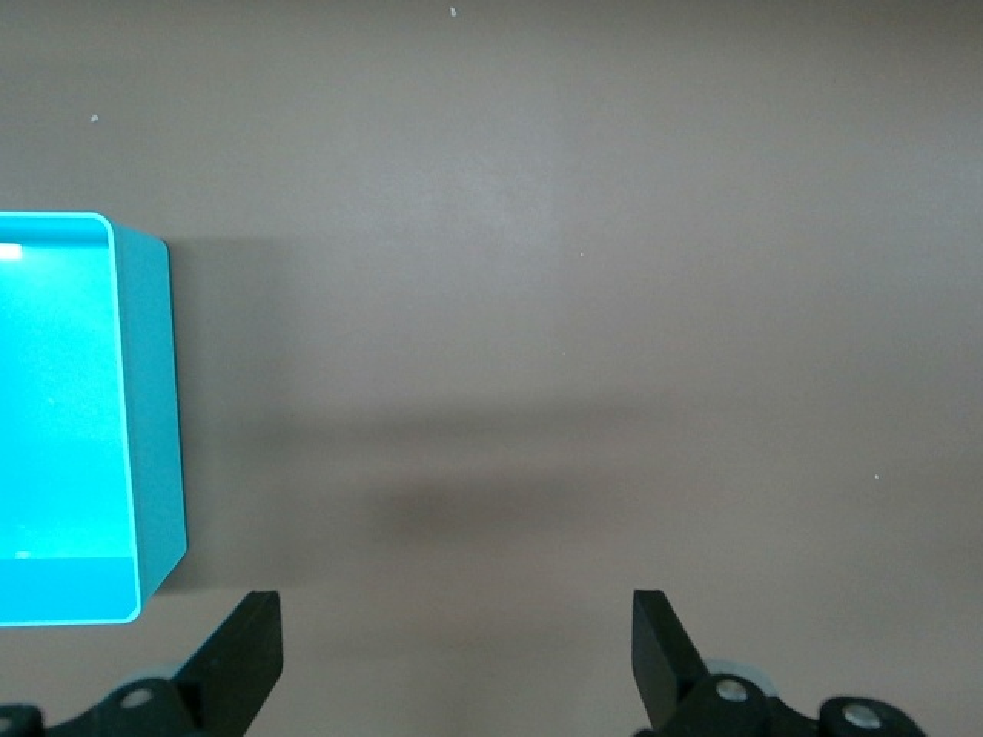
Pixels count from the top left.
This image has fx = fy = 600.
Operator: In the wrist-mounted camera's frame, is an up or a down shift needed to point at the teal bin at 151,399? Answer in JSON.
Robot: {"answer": "up"}
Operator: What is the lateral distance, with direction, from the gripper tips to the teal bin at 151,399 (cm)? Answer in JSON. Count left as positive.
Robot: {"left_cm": 27.5}
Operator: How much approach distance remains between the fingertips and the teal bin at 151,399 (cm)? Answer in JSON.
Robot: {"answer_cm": 32.5}
